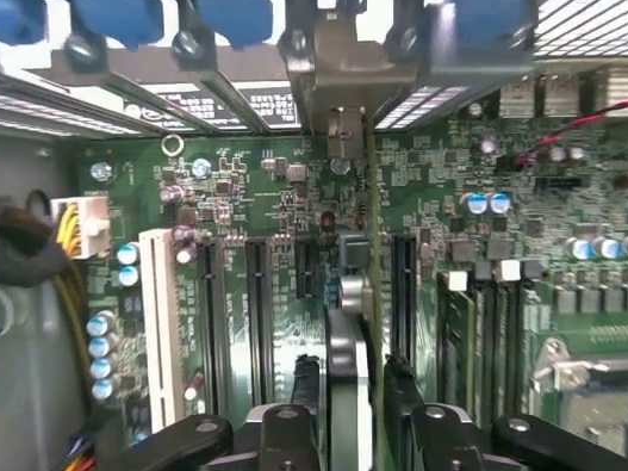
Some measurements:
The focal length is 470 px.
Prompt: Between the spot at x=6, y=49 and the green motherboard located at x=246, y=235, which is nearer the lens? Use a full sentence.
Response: Comparing how far the green motherboard located at x=246, y=235 and the spot at x=6, y=49 are from the camera, the nearer is the spot at x=6, y=49.

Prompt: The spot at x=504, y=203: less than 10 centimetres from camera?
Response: no

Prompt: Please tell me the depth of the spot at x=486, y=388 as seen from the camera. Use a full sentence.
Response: The distance between the lens and the spot at x=486, y=388 is 20.5 centimetres.

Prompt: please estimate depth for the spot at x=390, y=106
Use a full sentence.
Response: Looking through the camera, the spot at x=390, y=106 is about 12.7 centimetres away.

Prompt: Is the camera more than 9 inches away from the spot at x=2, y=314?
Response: no

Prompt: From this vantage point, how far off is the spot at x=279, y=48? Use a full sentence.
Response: The spot at x=279, y=48 lies at roughly 8.8 centimetres from the camera.

